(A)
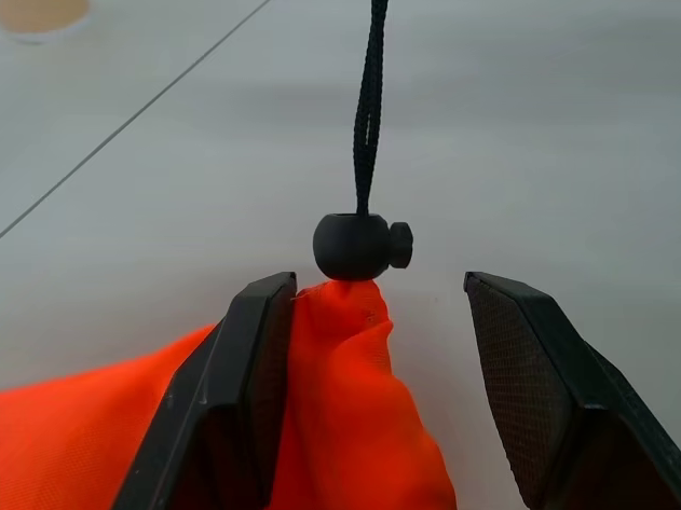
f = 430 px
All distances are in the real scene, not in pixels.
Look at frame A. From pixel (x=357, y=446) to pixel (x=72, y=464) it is 5cm.
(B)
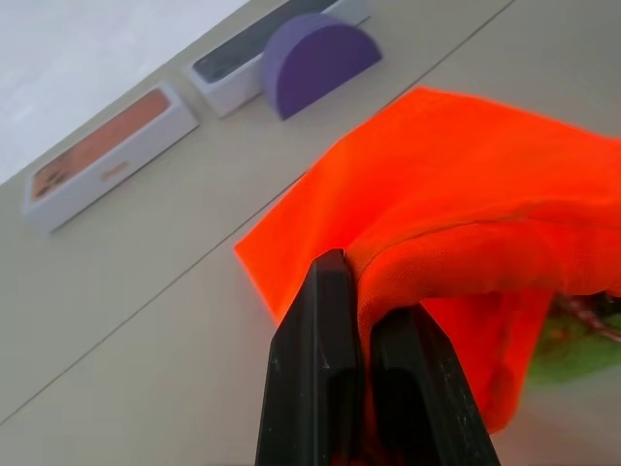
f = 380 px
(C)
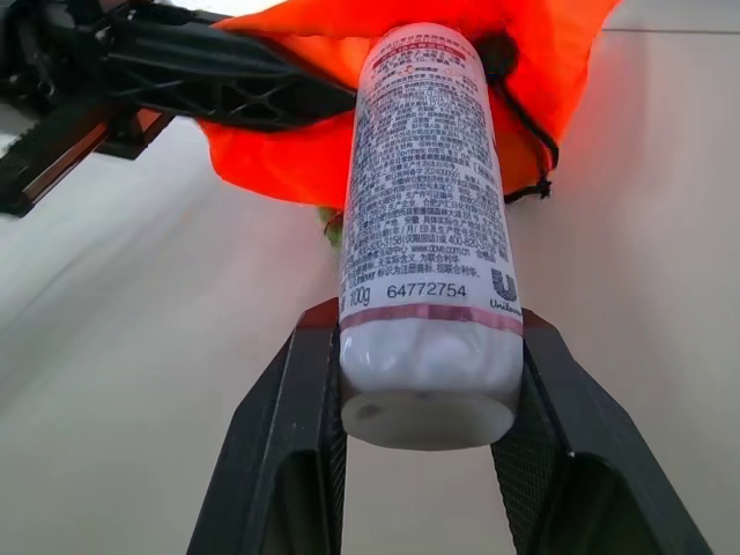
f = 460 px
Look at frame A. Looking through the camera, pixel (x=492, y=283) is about 9cm away.
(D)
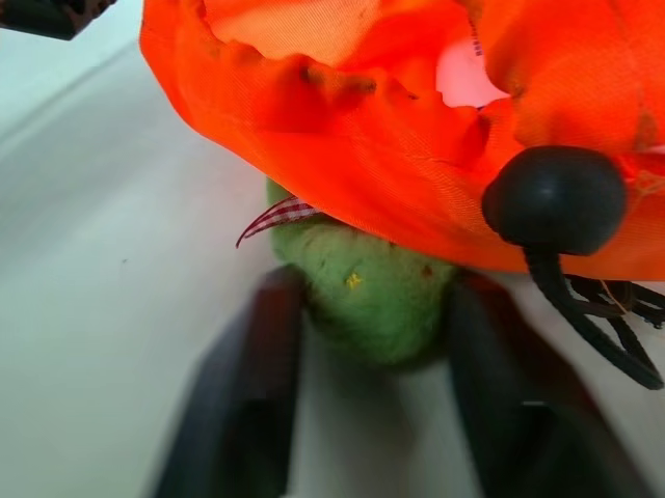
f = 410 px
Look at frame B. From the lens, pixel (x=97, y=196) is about 36cm away.
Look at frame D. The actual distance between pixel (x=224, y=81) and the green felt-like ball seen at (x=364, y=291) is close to 5cm.
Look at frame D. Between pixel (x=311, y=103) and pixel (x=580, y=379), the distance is 7cm.
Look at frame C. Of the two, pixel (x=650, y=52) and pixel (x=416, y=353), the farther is pixel (x=650, y=52).
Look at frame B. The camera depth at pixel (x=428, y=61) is 28cm.
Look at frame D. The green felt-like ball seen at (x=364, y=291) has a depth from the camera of 8cm.
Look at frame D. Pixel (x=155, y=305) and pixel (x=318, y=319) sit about 5cm from each other.
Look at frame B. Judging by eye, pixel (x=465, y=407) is 6cm from the camera.
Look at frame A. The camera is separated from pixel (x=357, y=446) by 8cm.
